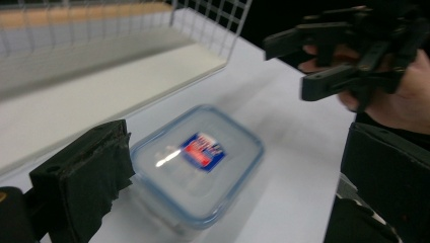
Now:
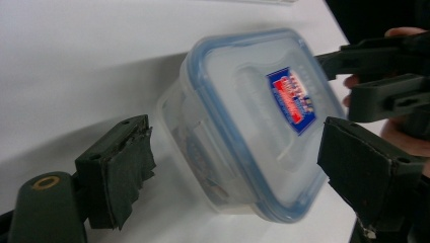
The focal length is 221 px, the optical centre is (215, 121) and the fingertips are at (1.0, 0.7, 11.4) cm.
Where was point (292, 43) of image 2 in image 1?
[202, 113]
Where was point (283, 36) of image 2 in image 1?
[194, 113]
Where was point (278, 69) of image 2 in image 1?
[187, 138]
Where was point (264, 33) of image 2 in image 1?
[177, 120]
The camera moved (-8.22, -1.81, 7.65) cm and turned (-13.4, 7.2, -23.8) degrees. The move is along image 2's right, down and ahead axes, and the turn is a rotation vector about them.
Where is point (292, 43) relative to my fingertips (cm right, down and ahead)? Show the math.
In image 1: (202, 113)
Lens distortion: small
With the camera's turn undone = (202, 113) rotated by (13.4, -7.2, 23.8) degrees = (189, 50)
Shift in x = 189 - 292 = -103 px
Pixels from centre = 189 - 215 = -26 px
Depth = (focal length · move right - pixels from centre · move ahead) / shift = (221 · (-8.22) - (-26) · 7.65) / (-103) = (-1816.62 - (-198.9)) / (-103) = -1617.72 / (-103) = 15.7 cm
Right of the camera = (x - centre x) · depth / focal length = (292 - 215) · 15.7 / 221 = 5.5 cm
Down from the camera = (y - centre y) · depth / focal length = (43 - 121) · 15.7 / 221 = -5.5 cm
From the fingertips = (right, down, depth) - fingertips = (5.5, -5.5, 15.7) - (1.0, 0.7, 11.4) = (4.5, -6.2, 4.3) cm
Between the fingers? no
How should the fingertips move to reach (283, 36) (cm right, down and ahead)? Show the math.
In image 1: (194, 113)
Lens distortion: small
With the camera's turn undone = (194, 113) rotated by (13.4, -7.2, 23.8) degrees = (181, 46)
Shift in x = 181 - 283 = -102 px
Pixels from centre = 181 - 215 = -34 px
Depth = (focal length · move right - pixels from centre · move ahead) / shift = (221 · (-8.22) - (-34) · 7.65) / (-102) = (-1816.62 - (-260.1)) / (-102) = -1556.52 / (-102) = 15.3 cm
Right of the camera = (x - centre x) · depth / focal length = (283 - 215) · 15.3 / 221 = 4.7 cm
Down from the camera = (y - centre y) · depth / focal length = (36 - 121) · 15.3 / 221 = -5.9 cm
From the fingertips = (right, down, depth) - fingertips = (4.7, -5.9, 15.3) - (1.0, 0.7, 11.4) = (3.7, -6.6, 3.9) cm
Between the fingers? no
